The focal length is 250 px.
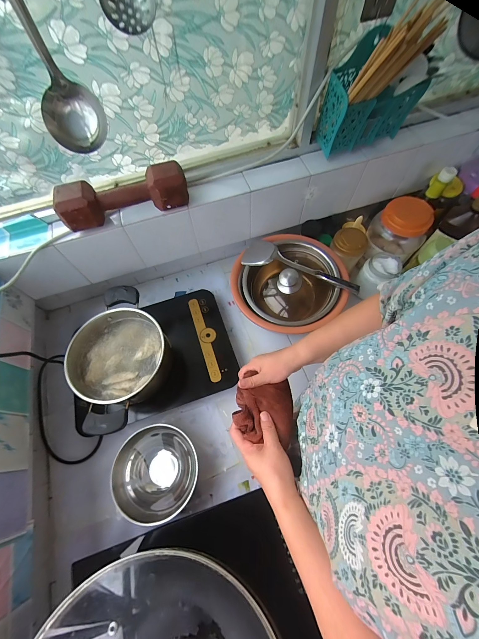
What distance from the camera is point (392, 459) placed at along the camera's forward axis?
0.733 feet

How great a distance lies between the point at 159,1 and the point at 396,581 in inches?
28.62

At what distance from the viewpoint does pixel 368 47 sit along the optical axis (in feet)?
1.600

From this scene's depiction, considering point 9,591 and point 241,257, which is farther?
point 241,257

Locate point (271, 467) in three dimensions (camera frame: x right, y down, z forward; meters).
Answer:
(0.044, 0.205, 0.348)

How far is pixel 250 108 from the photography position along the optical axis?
52.8 centimetres

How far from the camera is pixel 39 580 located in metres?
0.489

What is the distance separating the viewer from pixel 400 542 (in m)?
0.197

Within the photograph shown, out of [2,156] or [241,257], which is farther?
[241,257]

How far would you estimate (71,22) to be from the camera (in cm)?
35.5

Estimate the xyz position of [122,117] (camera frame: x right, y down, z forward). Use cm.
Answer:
(-21.9, -37.5, 46.5)

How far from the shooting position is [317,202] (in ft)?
2.208

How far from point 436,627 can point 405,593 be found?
2.1cm

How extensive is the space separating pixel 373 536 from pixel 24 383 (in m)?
0.653

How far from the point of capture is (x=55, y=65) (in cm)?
37.6

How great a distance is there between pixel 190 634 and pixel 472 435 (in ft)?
1.581

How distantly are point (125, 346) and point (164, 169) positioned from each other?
0.391 meters

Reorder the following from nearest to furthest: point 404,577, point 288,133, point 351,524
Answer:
point 404,577, point 351,524, point 288,133

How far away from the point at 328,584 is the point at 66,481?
594mm

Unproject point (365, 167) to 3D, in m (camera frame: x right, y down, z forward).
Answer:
(0.306, -0.372, 0.623)

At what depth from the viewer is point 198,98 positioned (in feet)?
1.584

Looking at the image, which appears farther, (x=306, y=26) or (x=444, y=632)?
(x=306, y=26)

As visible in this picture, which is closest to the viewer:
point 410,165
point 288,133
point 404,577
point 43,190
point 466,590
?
point 466,590
